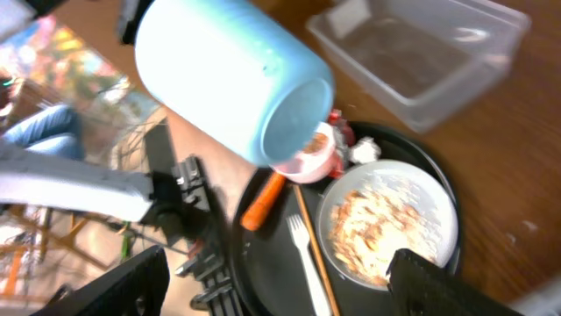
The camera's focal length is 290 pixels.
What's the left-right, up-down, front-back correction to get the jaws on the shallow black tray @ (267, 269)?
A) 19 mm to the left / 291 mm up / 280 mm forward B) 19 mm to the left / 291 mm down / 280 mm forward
B

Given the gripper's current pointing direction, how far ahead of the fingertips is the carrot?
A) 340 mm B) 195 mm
A

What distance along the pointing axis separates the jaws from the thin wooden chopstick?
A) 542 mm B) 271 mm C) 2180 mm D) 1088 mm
B

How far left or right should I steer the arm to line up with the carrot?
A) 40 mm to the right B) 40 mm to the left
B

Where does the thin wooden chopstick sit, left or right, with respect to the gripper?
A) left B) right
B

